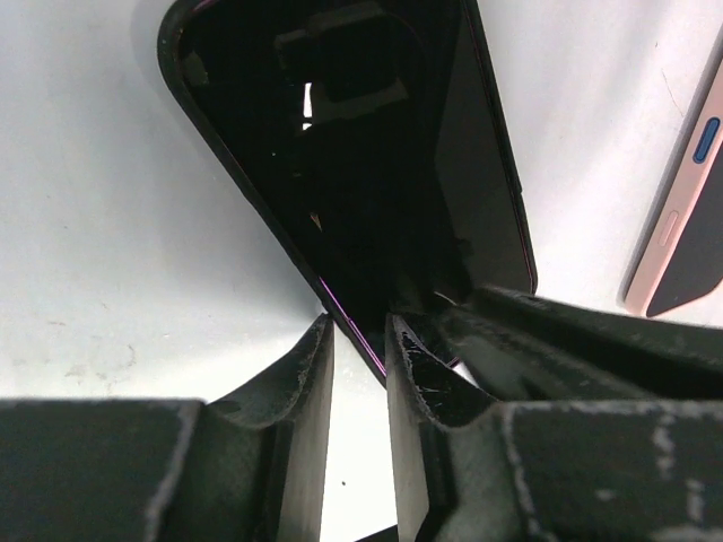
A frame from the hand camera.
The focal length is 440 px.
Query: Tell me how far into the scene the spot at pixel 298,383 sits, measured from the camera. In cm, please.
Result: 9.0
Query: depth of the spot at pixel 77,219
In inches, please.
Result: 4.2
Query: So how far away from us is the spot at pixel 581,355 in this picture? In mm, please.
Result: 116
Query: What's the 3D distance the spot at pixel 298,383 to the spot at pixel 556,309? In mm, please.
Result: 80
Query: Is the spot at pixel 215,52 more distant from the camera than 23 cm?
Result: no
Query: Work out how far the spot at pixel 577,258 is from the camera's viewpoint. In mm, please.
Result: 202
